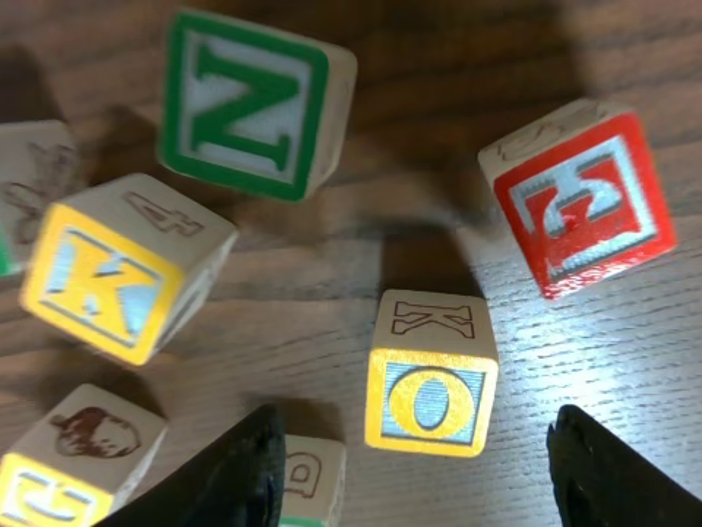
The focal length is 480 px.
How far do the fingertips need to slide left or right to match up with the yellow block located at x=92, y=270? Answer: left by 68mm
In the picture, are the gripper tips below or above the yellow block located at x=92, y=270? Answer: below
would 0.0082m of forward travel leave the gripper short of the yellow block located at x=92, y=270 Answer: yes
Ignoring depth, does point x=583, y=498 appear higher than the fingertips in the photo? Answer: no
